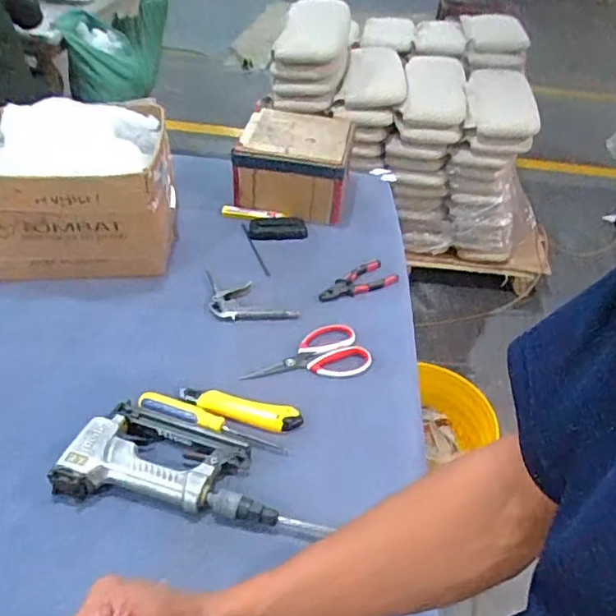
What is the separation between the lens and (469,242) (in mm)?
2111

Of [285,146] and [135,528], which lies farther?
[285,146]

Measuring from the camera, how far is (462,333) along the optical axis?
2065 mm

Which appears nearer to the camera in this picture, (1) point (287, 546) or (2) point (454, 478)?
(2) point (454, 478)

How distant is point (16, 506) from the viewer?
0.654 meters

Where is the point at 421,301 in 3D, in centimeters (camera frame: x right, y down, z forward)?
(42.3, -2.3, 213.5)

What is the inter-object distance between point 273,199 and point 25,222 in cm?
44.5

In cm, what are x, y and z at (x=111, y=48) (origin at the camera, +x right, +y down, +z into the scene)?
(-83.3, -109.7, 243.4)

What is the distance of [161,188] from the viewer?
91.2 centimetres

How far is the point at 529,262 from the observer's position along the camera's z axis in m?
2.249

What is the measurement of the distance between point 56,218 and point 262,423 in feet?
1.471

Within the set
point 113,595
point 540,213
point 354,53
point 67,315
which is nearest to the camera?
point 113,595

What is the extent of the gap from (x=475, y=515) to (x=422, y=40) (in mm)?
2028

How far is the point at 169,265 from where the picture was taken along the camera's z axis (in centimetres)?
96.2

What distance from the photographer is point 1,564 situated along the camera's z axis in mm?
607

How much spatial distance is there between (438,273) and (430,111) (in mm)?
645

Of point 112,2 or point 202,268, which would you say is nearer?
point 202,268

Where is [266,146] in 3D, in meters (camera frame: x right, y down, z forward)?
(-0.078, -0.305, 1.086)

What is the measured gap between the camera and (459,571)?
1.260 feet

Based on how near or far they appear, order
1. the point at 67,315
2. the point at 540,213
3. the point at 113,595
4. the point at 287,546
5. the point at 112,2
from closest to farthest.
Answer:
the point at 113,595 → the point at 287,546 → the point at 67,315 → the point at 112,2 → the point at 540,213

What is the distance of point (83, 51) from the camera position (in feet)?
7.565

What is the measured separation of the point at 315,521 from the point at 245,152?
679 mm

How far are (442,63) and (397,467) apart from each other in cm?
165.2
